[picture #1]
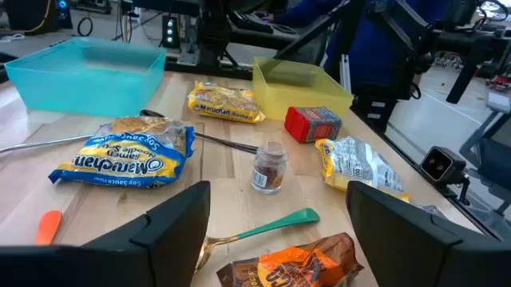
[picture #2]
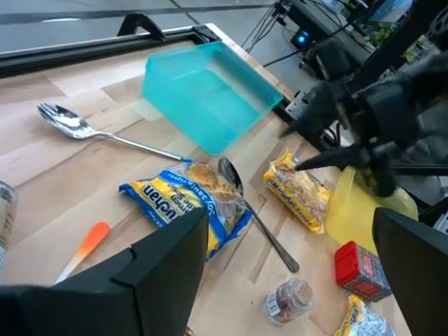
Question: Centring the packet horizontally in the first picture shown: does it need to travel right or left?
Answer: right

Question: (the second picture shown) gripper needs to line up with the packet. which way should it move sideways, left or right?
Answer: right

